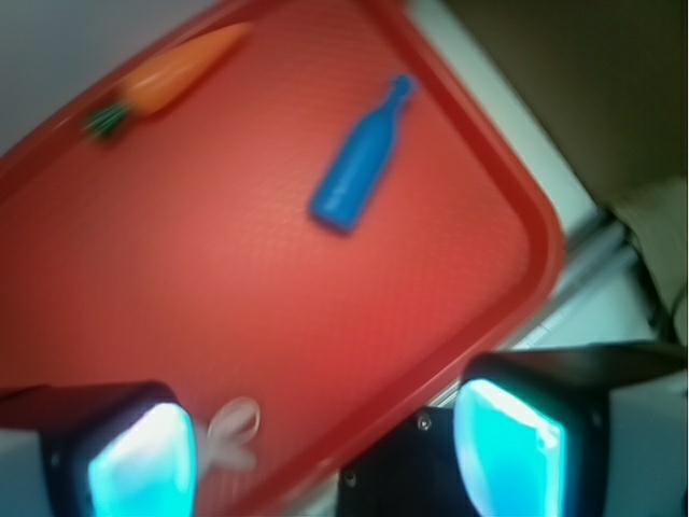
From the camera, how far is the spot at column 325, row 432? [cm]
~23.7 cm
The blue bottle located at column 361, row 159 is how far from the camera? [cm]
~23.1 cm
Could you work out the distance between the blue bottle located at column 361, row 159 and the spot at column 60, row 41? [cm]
~21.9 cm
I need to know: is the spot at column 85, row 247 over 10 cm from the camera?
yes
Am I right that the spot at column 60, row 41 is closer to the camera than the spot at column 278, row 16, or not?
yes
